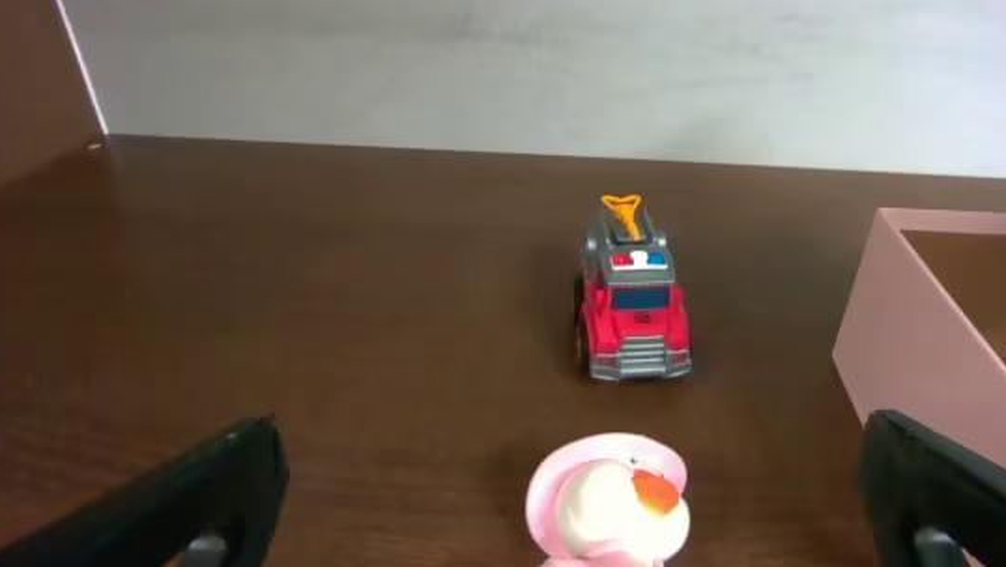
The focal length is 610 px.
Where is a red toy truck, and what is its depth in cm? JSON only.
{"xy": [634, 334], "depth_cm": 33.4}
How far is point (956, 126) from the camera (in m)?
0.582
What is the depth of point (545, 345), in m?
0.373
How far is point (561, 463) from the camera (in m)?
0.247
